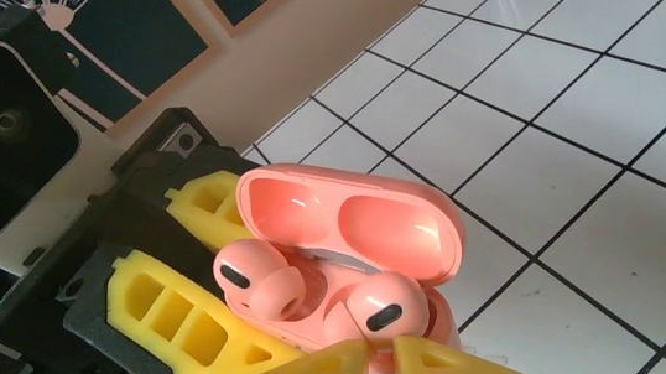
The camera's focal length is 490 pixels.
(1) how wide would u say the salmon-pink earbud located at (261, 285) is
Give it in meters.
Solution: 0.022 m
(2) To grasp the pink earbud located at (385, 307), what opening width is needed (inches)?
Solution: 0.5 in
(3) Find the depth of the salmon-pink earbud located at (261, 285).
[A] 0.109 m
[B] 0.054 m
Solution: A
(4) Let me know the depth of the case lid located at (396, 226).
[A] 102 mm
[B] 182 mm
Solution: A
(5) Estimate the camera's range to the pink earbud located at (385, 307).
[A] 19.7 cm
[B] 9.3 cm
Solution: B
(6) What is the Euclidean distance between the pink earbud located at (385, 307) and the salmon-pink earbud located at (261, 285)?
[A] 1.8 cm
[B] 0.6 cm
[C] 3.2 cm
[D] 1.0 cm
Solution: C
